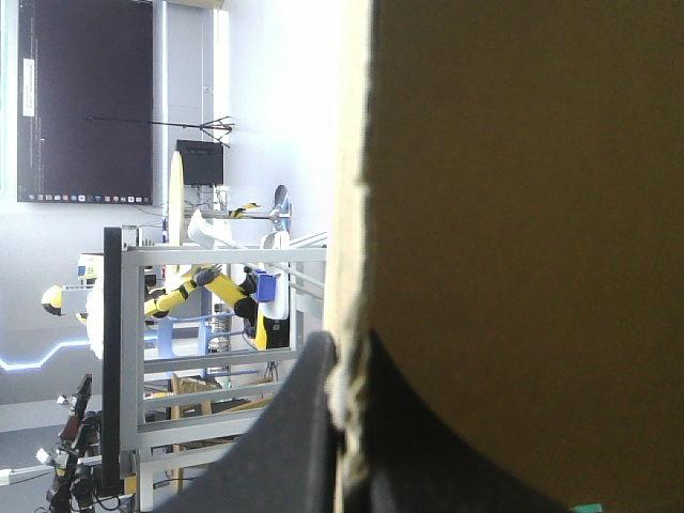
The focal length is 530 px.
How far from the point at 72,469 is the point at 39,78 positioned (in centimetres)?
434.2

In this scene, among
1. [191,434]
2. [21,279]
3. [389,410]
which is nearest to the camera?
[389,410]

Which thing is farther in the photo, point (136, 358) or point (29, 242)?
point (29, 242)

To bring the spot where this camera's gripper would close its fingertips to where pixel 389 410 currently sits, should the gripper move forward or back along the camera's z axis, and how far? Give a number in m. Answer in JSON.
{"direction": "back", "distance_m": 0.038}

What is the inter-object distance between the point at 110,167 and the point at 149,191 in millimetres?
441

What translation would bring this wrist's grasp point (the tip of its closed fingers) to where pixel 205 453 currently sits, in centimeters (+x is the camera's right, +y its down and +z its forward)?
(-48.7, 79.3, 184.4)

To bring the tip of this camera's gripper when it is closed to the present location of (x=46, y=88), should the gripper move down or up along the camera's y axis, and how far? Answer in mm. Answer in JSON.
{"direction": "up", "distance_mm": 1417}

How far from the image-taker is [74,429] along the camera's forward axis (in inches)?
87.56

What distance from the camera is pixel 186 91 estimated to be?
5803mm

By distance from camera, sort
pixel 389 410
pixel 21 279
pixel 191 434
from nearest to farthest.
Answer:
pixel 389 410, pixel 191 434, pixel 21 279

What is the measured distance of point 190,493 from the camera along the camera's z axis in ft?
0.204

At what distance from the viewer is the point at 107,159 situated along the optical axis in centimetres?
545.4

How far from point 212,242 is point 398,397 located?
10.592 feet

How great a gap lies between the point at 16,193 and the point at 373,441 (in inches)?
233.82

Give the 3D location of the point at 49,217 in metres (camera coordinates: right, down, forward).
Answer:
(-2.817, -0.126, 5.224)

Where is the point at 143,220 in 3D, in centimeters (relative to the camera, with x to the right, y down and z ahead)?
(-203.7, -10.2, 558.2)

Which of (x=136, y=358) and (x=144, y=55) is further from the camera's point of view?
(x=144, y=55)

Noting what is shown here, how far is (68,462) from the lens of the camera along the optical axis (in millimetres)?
2053

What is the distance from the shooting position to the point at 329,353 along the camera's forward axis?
0.103 metres

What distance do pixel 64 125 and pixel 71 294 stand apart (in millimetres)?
2705

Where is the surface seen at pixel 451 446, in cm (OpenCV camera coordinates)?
(1.6, 2.9, 7.2)

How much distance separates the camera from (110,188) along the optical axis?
547.9 cm

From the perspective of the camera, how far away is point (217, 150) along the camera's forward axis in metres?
5.916

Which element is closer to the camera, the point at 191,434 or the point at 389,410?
the point at 389,410

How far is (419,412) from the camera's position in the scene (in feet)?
0.269

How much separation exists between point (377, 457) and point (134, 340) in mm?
2020

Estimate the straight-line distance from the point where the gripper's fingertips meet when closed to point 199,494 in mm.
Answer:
61
